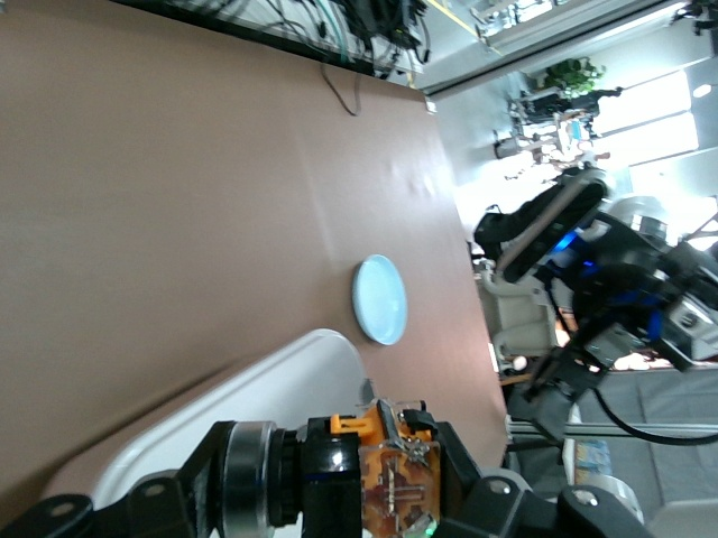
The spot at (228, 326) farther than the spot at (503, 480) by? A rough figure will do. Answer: approximately 467 mm
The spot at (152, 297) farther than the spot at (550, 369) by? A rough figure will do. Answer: approximately 135 mm
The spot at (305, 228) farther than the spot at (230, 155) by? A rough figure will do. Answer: approximately 122 mm
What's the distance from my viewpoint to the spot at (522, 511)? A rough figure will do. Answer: approximately 105 mm
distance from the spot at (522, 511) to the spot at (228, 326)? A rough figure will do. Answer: approximately 522 mm
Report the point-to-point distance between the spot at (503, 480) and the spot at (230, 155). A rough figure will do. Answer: approximately 614 mm
